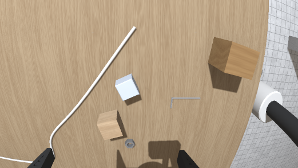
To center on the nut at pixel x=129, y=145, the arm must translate right.
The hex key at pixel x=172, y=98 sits 8.9 inches from the gripper's fingertips.
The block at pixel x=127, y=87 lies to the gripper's right.
